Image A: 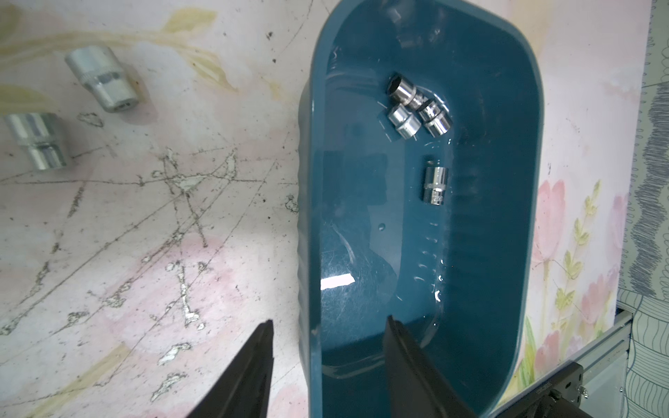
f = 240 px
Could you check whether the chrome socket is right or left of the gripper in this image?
Left.
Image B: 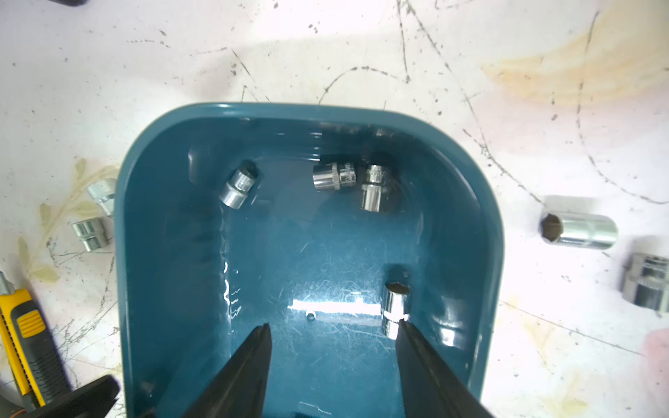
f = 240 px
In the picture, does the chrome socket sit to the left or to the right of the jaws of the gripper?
Left.
